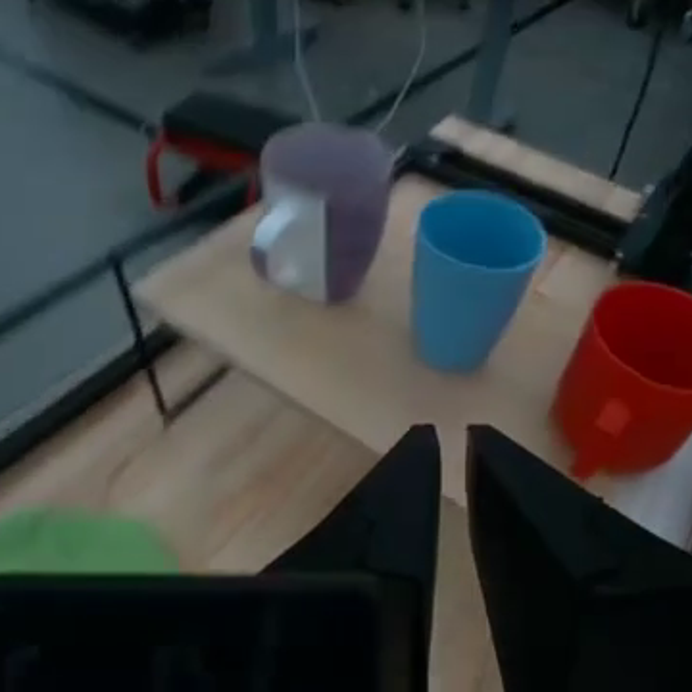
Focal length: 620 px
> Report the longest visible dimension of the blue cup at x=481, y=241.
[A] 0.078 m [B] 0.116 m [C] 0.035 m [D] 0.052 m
B
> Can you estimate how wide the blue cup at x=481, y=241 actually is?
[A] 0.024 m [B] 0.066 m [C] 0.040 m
B
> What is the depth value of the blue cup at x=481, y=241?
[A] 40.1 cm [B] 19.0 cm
A
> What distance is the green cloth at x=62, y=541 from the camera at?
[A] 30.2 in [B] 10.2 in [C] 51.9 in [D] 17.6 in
D
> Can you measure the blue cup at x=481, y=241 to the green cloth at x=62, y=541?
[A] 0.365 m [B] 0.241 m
A
